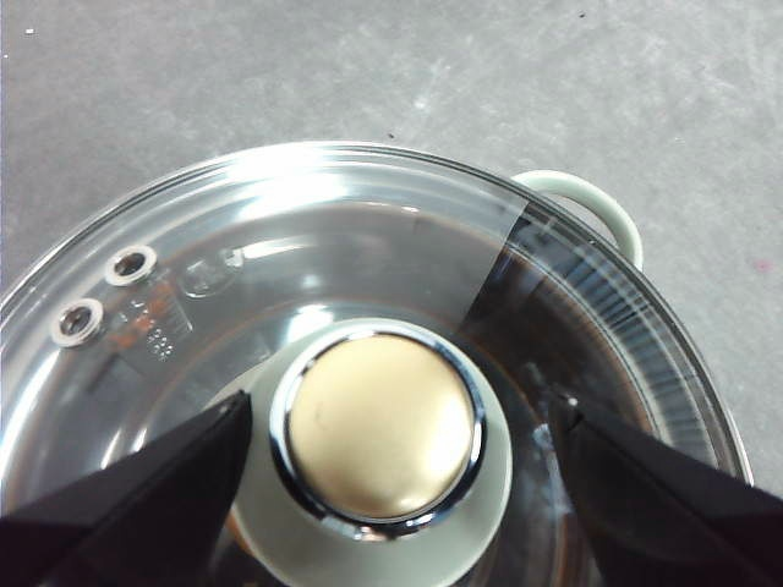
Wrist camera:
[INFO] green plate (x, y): no green plate in view
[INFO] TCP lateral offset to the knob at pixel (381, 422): 4 mm to the left
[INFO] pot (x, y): (586, 203)
